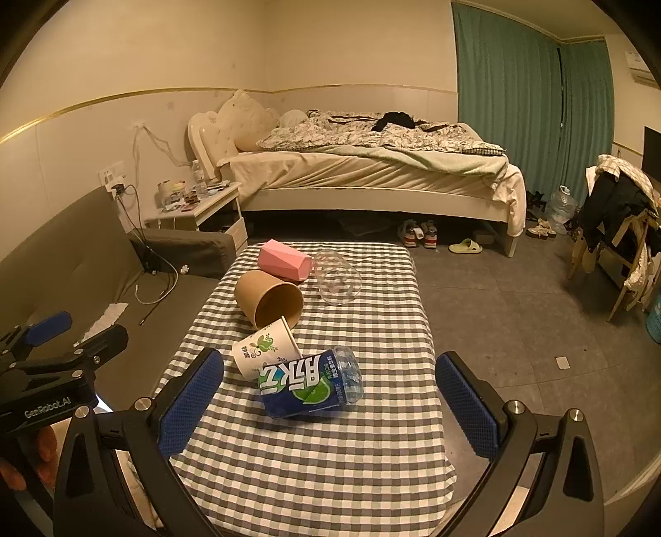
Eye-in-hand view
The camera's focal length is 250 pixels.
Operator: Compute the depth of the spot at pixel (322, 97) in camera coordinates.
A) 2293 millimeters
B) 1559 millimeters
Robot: A
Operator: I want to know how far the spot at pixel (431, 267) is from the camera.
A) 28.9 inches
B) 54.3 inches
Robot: B
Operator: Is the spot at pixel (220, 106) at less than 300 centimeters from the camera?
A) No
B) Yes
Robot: B
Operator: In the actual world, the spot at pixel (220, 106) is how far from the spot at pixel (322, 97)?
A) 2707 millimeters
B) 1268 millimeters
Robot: B
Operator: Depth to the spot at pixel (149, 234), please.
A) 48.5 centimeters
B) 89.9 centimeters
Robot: B
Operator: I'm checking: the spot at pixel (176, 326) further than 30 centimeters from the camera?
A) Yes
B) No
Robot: A
